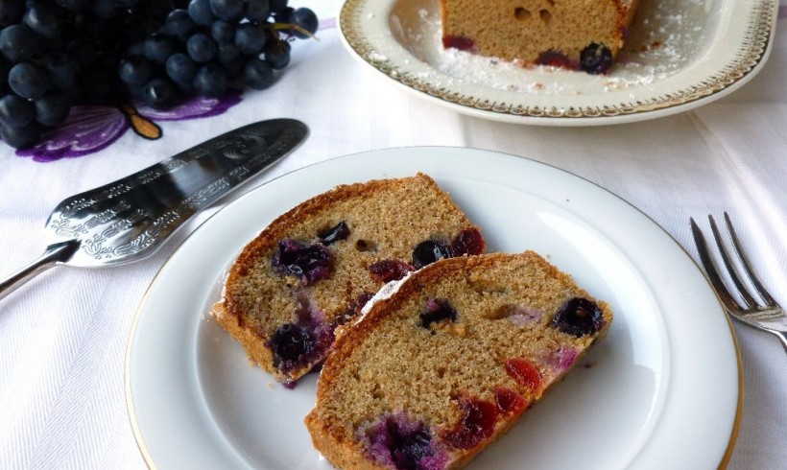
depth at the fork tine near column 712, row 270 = 317 millimetres
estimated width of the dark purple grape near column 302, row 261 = 13 millimetres
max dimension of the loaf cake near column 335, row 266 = 90 millimetres
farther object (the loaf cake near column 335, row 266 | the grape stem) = the grape stem
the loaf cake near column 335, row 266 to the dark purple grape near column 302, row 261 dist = 11 millimetres
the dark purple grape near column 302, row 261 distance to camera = 311 millimetres
